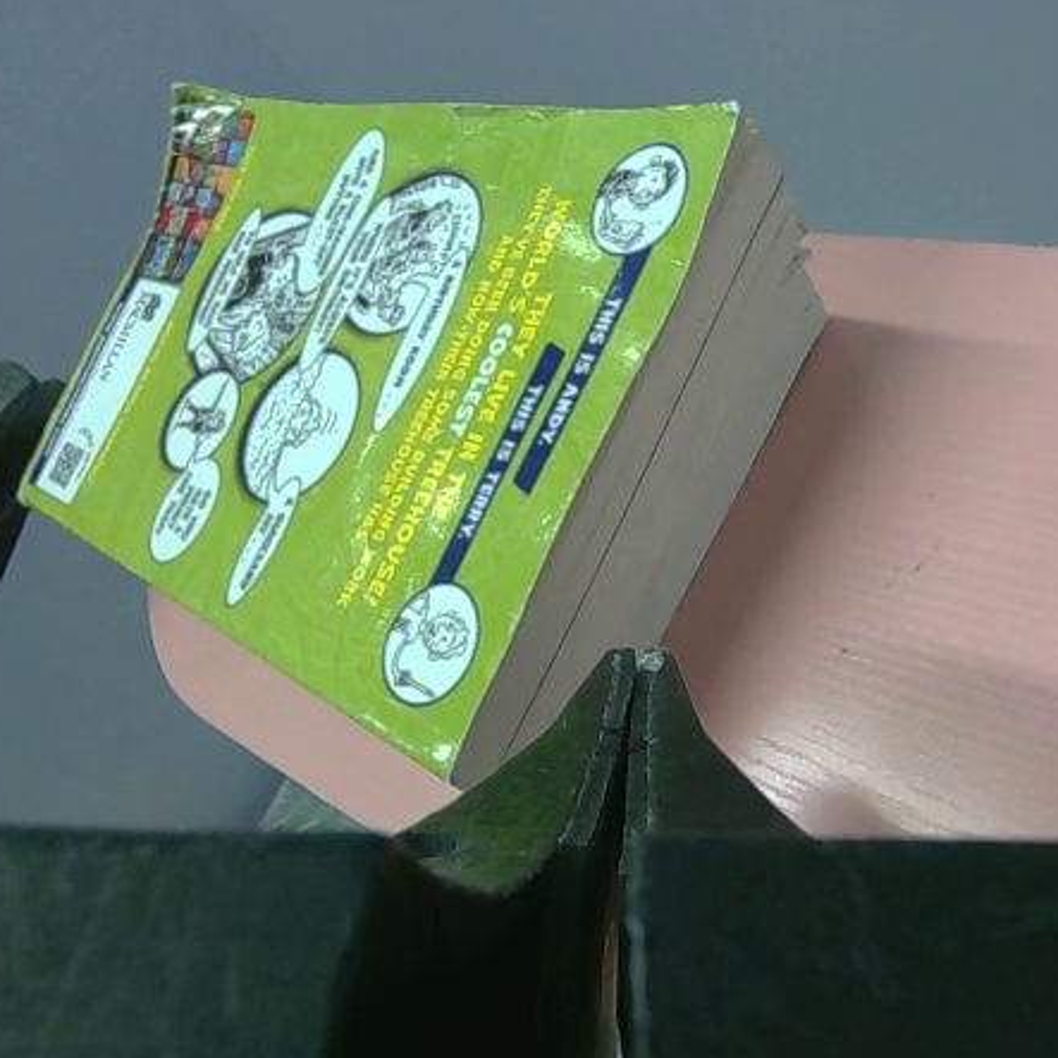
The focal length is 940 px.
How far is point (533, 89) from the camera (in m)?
0.591
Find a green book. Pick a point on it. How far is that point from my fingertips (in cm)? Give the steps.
Where the fingertips would meet: at (637, 675), depth ≈ 14.9 cm
Green book: at (431, 378), depth ≈ 19.1 cm
Forward = object depth − fingertip depth = 19.1 − 14.9 = 4.2 cm
Right of the fingertips ≈ -4.4 cm
Down from the fingertips ≈ -5.5 cm
Total distance = √(forward² + right² + down²) = √(4.2² + (-4.4)² + (-5.5)²) = 8.2 cm
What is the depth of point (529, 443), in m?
0.170
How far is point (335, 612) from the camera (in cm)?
18.4
